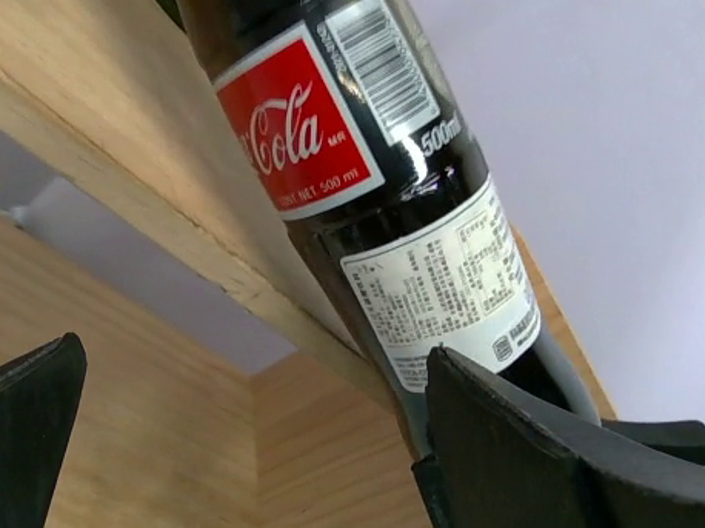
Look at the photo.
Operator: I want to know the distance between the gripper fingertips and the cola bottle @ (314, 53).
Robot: ~7.5 cm
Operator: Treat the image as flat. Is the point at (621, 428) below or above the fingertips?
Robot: below
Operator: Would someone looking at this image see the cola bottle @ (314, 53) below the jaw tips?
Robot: no
